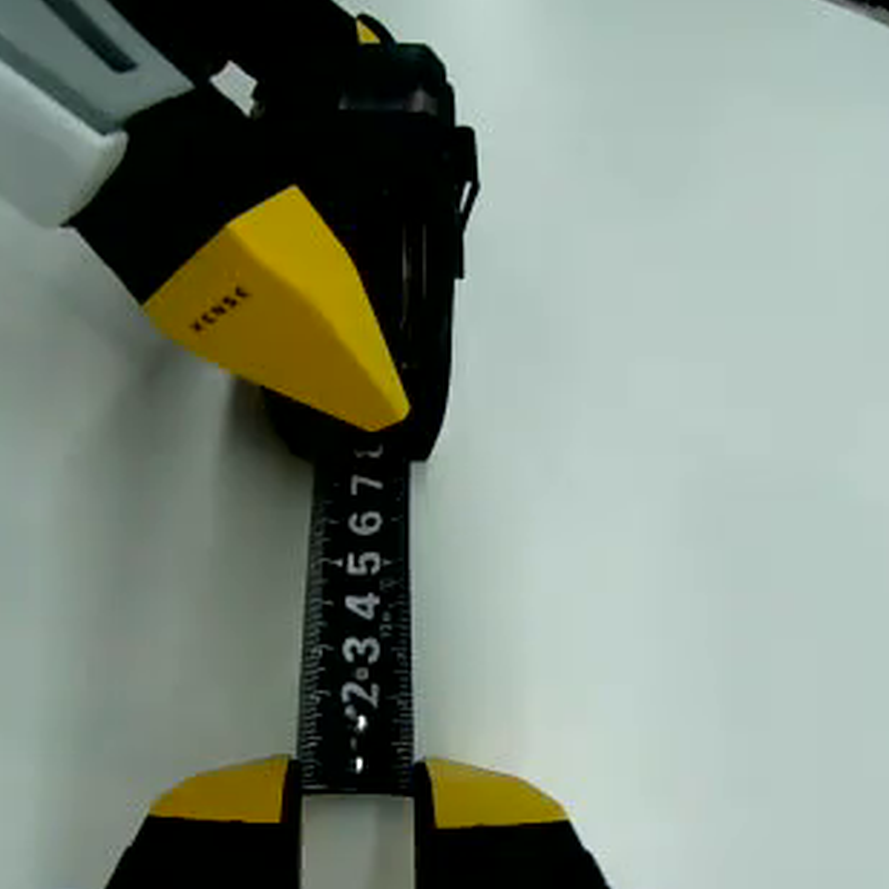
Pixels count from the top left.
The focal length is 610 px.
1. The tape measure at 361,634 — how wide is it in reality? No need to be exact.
Probably around 2 cm.
